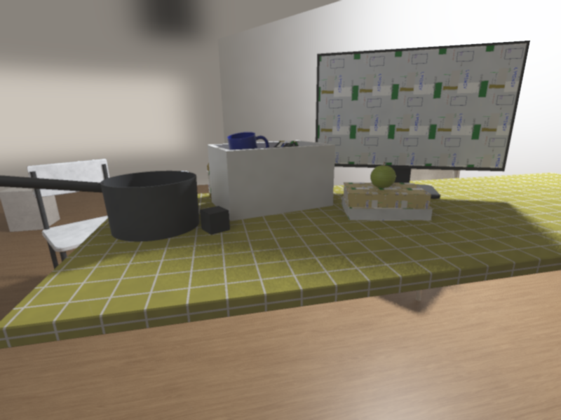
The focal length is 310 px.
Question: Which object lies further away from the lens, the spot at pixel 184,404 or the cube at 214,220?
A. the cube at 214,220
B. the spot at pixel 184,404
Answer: B

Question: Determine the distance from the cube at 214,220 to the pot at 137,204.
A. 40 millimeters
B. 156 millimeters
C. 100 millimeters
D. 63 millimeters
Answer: B

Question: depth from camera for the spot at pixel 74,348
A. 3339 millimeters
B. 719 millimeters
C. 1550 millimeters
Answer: C

